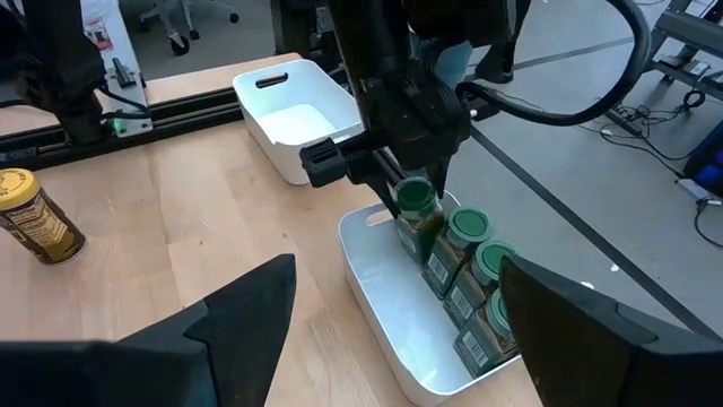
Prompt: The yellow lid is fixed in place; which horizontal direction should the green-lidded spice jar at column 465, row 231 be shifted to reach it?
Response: Left.

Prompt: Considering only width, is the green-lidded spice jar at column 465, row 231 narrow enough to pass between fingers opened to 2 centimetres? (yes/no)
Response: No.

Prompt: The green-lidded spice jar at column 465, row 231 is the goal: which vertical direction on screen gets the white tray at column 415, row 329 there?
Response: Up.

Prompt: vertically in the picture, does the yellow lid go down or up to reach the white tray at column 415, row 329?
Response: Down.

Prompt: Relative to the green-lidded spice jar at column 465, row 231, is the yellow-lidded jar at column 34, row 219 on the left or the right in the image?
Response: Left.

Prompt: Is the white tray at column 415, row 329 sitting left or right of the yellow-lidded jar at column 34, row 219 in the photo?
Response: Right.

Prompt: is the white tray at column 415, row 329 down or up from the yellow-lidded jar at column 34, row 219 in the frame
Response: Down.

